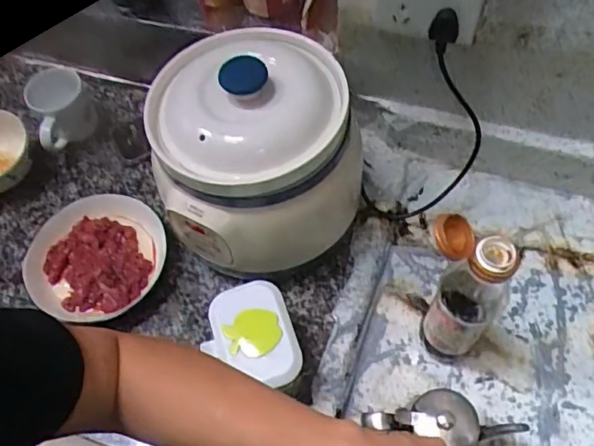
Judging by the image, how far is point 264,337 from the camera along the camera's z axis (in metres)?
0.564

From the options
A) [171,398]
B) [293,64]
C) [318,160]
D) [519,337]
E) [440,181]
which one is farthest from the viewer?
[440,181]

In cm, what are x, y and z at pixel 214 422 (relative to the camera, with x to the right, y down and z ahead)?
(-5.2, 12.7, 35.3)

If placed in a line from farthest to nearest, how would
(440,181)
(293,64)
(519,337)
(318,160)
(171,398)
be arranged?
(440,181) → (519,337) → (293,64) → (318,160) → (171,398)

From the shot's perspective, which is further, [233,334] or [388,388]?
[388,388]

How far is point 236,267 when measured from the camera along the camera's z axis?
0.628 metres

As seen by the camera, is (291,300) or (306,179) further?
(291,300)

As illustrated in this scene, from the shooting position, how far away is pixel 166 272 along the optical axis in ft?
2.278

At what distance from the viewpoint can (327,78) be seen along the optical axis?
1.910 ft

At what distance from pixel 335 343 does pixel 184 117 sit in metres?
0.304

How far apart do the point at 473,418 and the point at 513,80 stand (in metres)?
0.382

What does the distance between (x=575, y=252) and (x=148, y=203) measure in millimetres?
553

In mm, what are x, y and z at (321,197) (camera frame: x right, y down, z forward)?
(26, -27, 590)

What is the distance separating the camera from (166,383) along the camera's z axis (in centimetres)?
36.8

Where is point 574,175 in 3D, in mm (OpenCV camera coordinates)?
(355, -61, 709)

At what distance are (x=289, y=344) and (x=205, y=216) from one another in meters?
0.154

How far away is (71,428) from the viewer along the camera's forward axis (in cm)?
37.5

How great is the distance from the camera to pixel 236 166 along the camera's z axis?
54.7 cm

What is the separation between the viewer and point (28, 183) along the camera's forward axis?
76.4cm

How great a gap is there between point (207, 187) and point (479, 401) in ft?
1.260

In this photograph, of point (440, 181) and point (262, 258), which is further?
point (440, 181)

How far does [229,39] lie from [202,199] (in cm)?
17.4

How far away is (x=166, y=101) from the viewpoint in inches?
23.22
